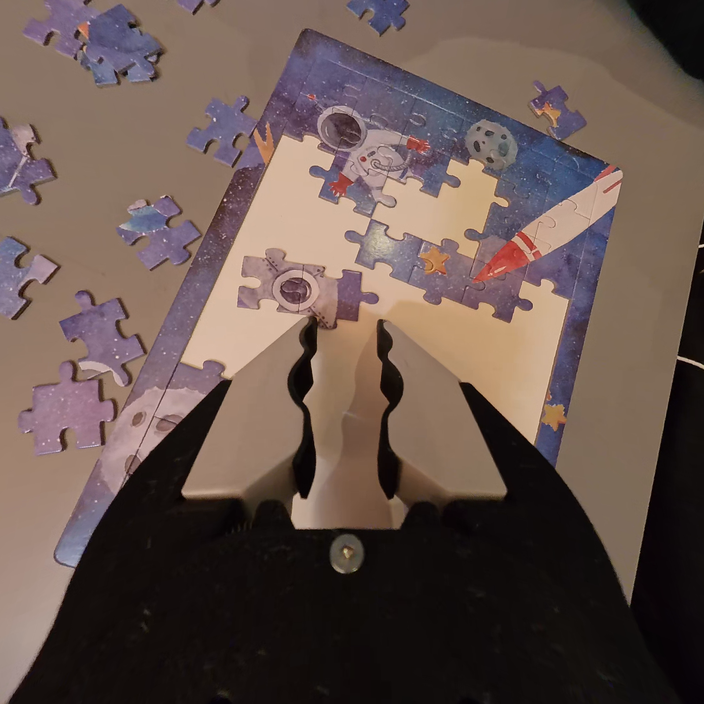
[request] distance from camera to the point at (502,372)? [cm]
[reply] about 16.3 cm
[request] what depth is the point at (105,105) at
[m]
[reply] about 0.154 m
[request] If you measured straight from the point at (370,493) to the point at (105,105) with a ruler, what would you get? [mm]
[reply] about 243 mm
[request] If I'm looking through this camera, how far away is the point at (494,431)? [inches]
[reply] about 3.1 in
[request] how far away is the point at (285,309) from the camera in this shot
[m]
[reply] about 0.153 m
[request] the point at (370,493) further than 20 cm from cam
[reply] no
